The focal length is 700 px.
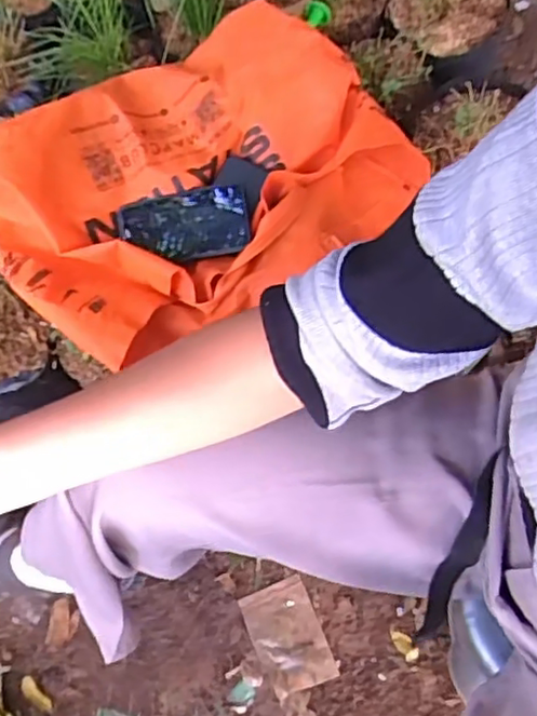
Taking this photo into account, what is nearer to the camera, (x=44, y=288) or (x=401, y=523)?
(x=401, y=523)

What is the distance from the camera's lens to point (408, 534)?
51.6cm

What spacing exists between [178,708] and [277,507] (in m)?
0.421

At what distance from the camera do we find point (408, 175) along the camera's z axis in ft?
2.444

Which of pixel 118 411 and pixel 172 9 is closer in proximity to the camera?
pixel 118 411

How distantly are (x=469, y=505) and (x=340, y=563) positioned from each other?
0.344ft

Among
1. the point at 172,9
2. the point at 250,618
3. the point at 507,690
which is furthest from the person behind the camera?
the point at 172,9

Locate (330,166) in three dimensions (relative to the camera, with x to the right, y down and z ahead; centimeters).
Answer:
(6.5, -20.3, 74.5)

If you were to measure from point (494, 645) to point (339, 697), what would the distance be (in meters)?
0.219

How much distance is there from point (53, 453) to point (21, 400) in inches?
15.60

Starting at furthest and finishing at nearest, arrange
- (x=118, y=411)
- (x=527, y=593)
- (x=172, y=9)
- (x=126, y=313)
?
(x=172, y=9), (x=126, y=313), (x=527, y=593), (x=118, y=411)

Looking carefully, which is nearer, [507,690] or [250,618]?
[507,690]

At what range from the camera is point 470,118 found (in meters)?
0.791

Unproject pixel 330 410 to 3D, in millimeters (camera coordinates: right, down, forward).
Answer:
(38, 33, 435)

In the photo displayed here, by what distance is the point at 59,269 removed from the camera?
29.17 inches

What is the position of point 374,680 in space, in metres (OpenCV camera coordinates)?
(0.112, 0.342, 0.742)

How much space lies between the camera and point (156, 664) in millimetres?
786

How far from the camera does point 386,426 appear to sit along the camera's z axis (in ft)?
1.615

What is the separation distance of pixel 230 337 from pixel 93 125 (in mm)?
463

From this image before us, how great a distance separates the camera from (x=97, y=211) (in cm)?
77.1

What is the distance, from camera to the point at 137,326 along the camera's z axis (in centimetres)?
69.0

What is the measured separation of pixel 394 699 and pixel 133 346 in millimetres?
454

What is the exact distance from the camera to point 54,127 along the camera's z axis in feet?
2.497
